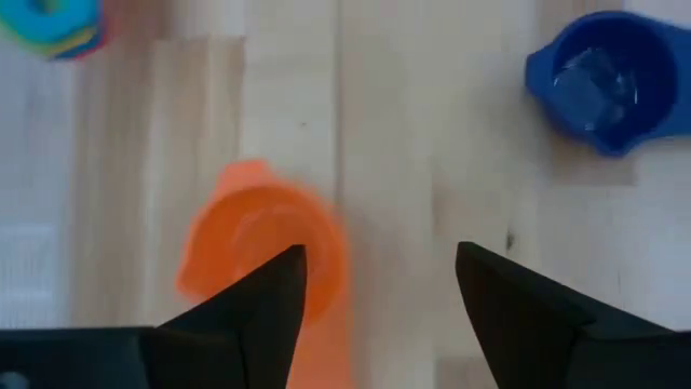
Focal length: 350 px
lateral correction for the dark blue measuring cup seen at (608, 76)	right
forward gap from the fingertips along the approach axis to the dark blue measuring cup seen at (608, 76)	2.4 in
